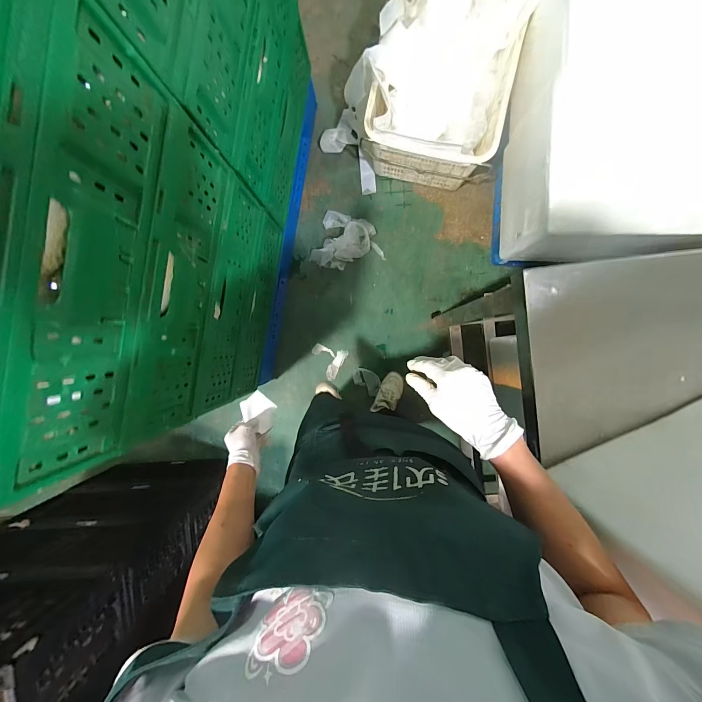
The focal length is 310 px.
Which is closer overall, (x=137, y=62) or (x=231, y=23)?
(x=137, y=62)

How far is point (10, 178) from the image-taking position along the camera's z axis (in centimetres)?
31.8

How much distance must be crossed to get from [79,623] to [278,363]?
856 mm

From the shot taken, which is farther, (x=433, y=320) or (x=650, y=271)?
(x=433, y=320)

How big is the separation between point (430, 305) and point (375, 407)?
46.7 cm

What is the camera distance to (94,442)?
478 mm

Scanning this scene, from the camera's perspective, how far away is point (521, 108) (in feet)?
3.258

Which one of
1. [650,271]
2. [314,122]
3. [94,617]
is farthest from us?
[314,122]

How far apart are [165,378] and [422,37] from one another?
3.988ft

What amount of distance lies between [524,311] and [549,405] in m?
0.159

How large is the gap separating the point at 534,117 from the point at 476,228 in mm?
400

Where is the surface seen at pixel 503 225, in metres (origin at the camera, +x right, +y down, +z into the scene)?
(0.528, -0.434, 1.087)

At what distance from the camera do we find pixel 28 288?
35.0 centimetres

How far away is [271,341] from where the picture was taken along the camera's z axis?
1.245 meters

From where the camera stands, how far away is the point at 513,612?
19.1cm

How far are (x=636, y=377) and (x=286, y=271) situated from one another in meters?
1.114

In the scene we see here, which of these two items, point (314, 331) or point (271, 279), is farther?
point (314, 331)

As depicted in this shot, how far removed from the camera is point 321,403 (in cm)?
82.8

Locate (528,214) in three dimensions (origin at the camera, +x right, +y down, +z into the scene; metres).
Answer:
(0.511, -0.393, 0.904)

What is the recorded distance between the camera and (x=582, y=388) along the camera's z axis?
51.3cm

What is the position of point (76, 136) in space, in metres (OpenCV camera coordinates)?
(-0.327, -0.256, 0.374)

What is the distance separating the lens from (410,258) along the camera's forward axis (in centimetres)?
124.0

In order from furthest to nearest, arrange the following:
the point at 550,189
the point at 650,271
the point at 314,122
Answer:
the point at 314,122 → the point at 550,189 → the point at 650,271
